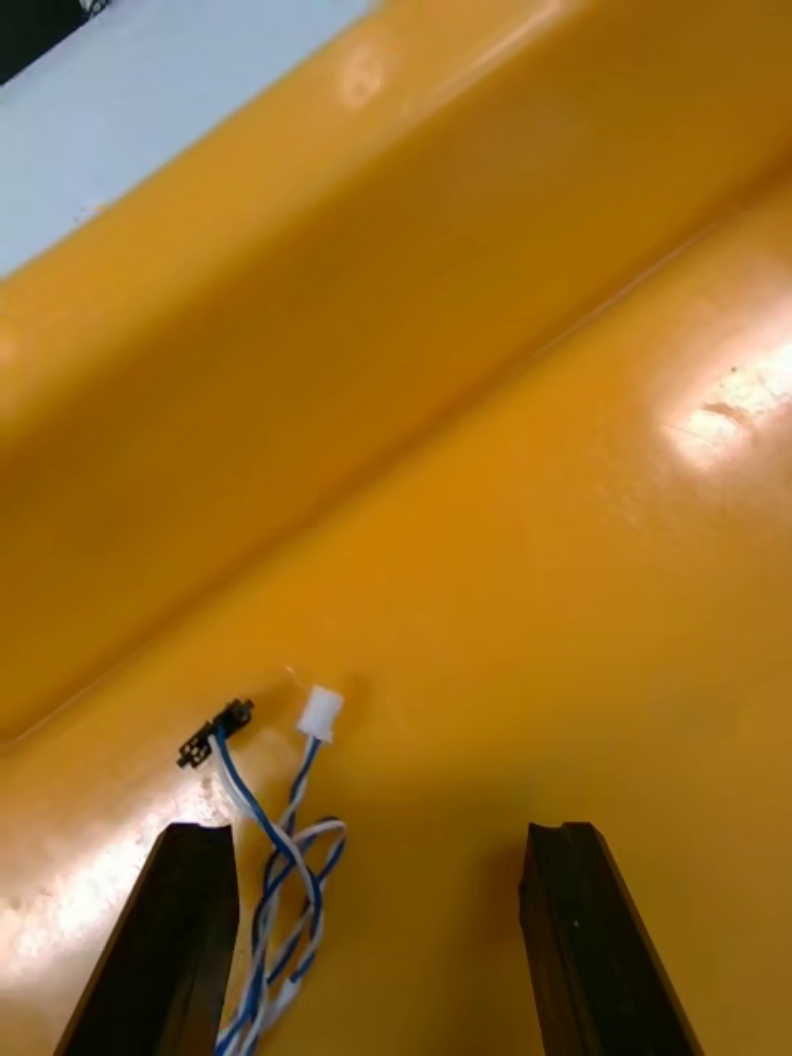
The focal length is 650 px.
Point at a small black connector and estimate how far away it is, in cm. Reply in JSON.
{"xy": [231, 716], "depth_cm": 11.6}
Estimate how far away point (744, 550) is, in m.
0.113
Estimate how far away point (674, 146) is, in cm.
9.5
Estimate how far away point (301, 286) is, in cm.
7.3
